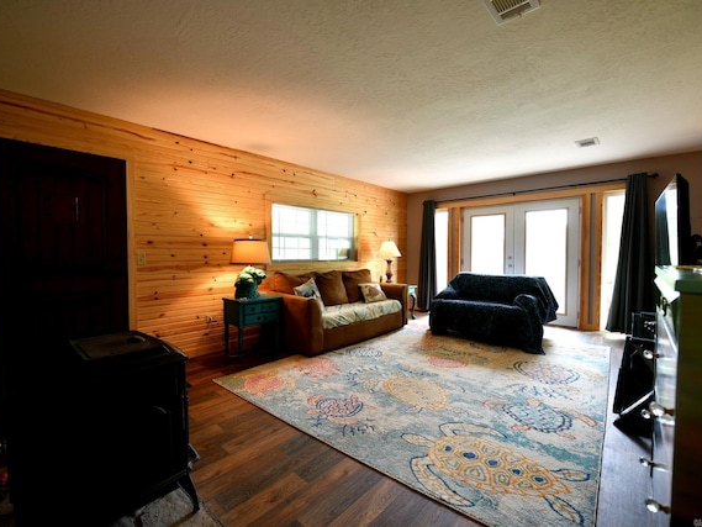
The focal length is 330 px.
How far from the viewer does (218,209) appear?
3.69m

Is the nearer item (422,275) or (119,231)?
(119,231)

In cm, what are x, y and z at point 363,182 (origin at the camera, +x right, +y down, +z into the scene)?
(20, -142, 571)

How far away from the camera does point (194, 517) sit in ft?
4.65

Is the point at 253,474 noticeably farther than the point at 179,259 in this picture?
No

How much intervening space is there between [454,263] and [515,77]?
4183 mm

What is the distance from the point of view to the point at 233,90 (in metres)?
2.44

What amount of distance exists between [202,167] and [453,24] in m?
2.81

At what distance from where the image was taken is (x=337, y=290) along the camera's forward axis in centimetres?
451

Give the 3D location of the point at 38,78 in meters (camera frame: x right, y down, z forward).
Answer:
(-2.19, -1.30, 2.20)

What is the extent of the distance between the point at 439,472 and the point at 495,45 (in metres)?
2.43

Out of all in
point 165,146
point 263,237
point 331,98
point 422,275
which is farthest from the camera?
point 422,275

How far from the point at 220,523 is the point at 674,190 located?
2741 millimetres

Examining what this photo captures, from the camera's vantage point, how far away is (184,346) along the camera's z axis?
3.42 meters

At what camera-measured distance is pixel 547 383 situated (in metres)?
2.91

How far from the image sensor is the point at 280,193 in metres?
4.35

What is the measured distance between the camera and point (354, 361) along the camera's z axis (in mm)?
3428

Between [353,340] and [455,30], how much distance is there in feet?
10.4

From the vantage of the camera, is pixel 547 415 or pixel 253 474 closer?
pixel 253 474

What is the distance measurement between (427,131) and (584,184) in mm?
3054

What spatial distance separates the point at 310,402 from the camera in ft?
8.12

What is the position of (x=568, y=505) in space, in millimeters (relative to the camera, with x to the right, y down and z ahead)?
(979, 1097, 1523)

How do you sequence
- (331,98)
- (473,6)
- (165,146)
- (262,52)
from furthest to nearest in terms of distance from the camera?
(165,146) > (331,98) > (262,52) > (473,6)
